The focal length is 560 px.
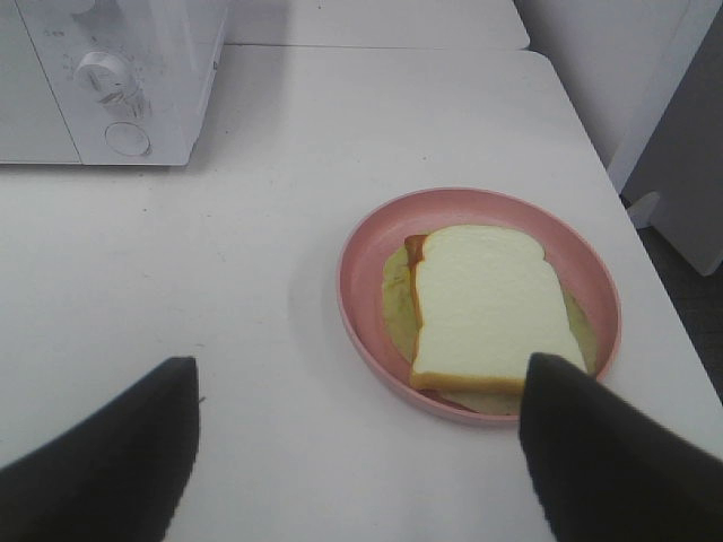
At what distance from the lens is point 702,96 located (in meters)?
1.15

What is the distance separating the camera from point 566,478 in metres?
0.10

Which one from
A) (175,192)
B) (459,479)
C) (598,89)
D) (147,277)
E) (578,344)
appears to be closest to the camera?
(459,479)

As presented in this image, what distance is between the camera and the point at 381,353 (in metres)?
0.40

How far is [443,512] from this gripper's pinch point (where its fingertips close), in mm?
254

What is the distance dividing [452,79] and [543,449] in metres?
0.60

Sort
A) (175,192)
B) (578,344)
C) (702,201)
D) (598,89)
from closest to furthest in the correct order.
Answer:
(578,344), (175,192), (598,89), (702,201)

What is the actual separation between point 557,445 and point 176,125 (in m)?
0.45

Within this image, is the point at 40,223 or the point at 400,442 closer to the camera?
the point at 400,442

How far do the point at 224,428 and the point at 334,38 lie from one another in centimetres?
51.5

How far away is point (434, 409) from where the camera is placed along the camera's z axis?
0.36 meters

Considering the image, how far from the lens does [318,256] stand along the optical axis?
1.540 ft

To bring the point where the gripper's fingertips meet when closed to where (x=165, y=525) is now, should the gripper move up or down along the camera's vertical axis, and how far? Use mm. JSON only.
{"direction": "down", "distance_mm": 18}

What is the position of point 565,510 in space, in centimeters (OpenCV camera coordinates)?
(3.6, 4.7, 10.2)

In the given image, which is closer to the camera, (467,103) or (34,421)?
(34,421)

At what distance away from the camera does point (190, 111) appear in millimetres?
511

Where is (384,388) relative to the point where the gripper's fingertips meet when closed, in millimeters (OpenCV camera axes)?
(16, 65, 269)

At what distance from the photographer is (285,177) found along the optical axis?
534 mm

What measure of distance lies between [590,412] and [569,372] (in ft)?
0.05

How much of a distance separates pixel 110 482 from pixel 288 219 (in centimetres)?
42.3

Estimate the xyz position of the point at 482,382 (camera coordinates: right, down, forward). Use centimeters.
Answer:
(7.5, 8.2, 34.8)

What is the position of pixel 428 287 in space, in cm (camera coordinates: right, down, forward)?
(4.6, 2.6, 38.9)

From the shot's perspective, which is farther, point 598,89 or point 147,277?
point 598,89

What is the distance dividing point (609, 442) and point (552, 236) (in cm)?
39.7

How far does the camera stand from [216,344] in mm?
410

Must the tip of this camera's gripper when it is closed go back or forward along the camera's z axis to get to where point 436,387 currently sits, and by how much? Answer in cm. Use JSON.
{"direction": "forward", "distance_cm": 23.7}

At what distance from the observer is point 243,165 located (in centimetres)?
54.3
